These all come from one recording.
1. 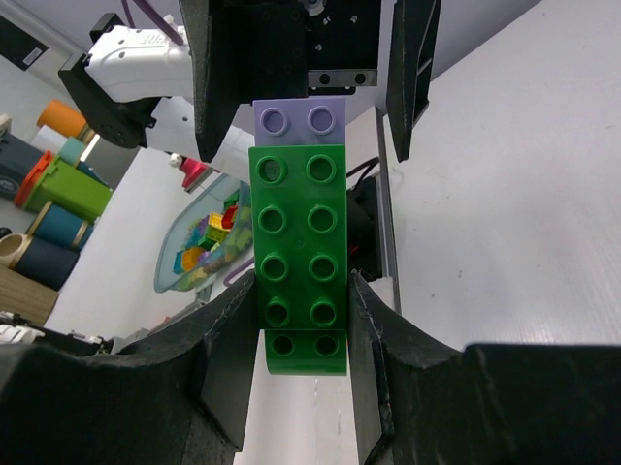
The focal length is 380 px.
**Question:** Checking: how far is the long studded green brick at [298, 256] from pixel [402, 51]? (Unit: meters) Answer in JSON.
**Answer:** {"answer_m": 0.10}

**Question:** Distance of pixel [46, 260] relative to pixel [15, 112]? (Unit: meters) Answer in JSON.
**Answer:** {"answer_m": 1.10}

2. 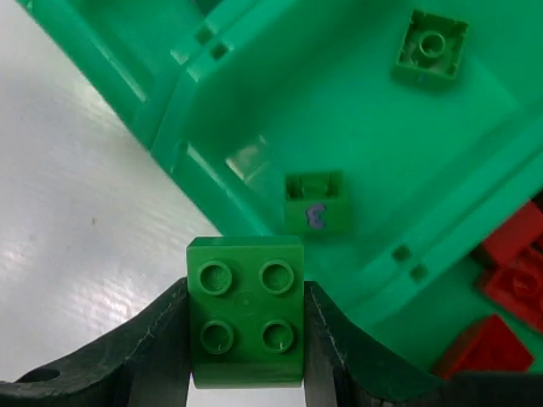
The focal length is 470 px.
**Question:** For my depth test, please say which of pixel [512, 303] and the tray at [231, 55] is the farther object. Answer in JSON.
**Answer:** {"answer": "pixel [512, 303]"}

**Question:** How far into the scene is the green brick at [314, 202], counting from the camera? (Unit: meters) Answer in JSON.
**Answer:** {"answer_m": 0.23}

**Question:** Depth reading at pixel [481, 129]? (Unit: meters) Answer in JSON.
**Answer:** {"answer_m": 0.26}

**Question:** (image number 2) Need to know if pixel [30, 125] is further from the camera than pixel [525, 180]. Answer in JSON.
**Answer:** {"answer": true}

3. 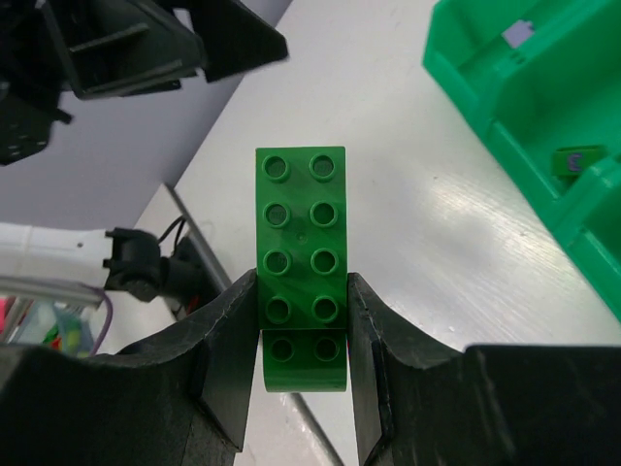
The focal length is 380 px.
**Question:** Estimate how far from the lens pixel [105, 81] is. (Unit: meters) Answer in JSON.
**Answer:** {"answer_m": 0.20}

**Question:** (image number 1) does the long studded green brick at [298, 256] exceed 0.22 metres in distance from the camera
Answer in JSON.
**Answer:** {"answer": false}

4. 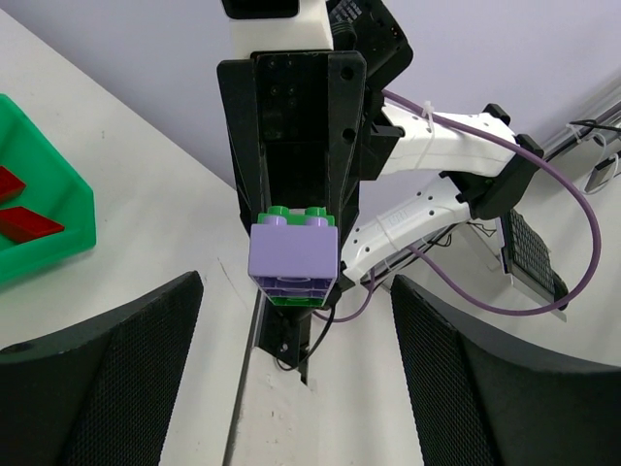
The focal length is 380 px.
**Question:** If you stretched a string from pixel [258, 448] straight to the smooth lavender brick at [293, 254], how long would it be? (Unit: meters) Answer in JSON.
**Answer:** {"answer_m": 0.40}

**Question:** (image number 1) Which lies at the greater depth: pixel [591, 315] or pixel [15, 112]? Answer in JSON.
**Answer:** {"answer": "pixel [15, 112]"}

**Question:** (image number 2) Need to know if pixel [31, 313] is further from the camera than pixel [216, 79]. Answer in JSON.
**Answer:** {"answer": true}

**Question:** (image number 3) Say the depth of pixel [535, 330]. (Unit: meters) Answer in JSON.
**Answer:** {"answer_m": 0.30}

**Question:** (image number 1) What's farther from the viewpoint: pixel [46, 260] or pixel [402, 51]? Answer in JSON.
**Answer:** {"answer": "pixel [46, 260]"}

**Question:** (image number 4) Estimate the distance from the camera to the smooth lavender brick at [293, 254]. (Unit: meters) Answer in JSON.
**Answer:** {"answer_m": 0.14}

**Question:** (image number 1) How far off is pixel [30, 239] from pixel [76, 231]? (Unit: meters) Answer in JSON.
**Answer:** {"answer_m": 0.22}

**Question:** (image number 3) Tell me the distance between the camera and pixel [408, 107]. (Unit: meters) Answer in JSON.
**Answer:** {"answer_m": 0.45}

